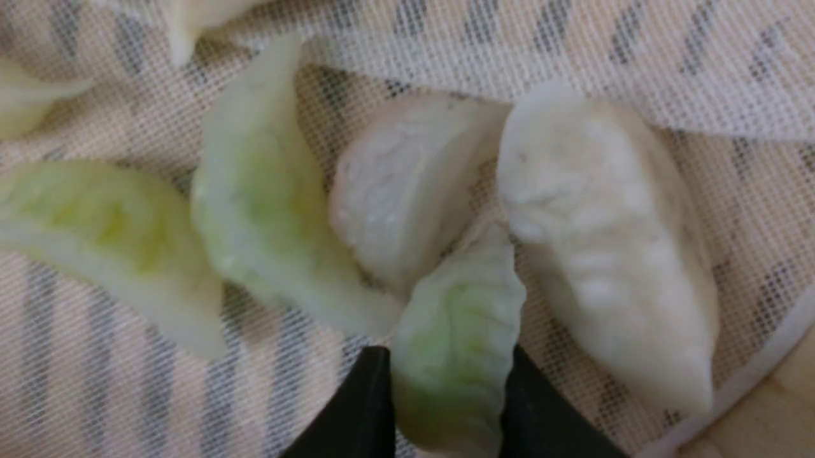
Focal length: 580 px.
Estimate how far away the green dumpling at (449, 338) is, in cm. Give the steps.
Real size ≈ 2.0 cm
Endpoints: (397, 330), (513, 349)
Size in the image = √((513 - 397)² + (349 - 330)²) = 118 px
Depth = focal length × real size / size in the image = 580 × 2.0 / 118 = 9.8 cm
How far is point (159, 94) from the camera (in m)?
0.118
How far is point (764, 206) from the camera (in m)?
0.118
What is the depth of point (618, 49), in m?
0.110
